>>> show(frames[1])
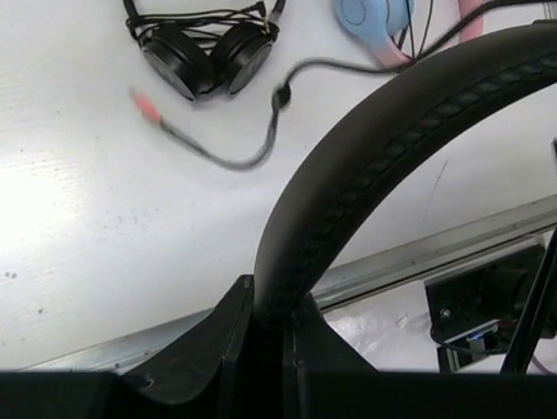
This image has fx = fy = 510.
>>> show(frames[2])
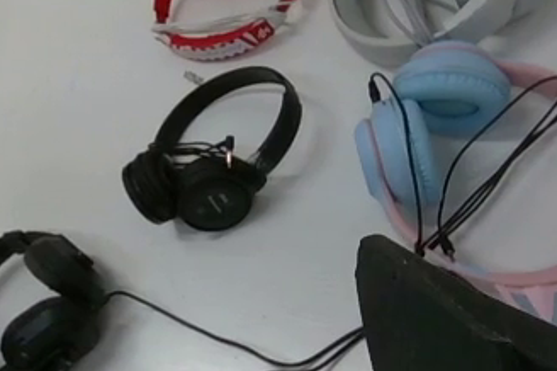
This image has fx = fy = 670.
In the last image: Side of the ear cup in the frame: right.
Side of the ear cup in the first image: left.
